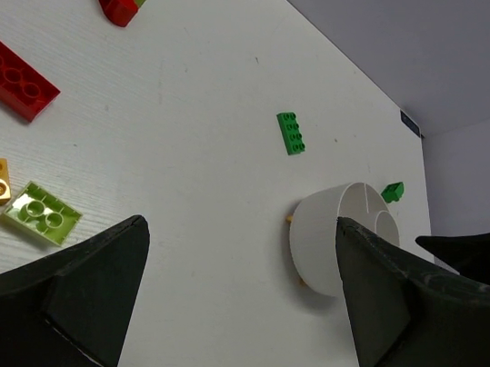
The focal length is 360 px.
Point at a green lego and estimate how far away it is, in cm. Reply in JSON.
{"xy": [36, 211], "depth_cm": 27.9}
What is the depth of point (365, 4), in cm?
62.3
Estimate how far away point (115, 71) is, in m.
0.367
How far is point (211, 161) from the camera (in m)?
0.430
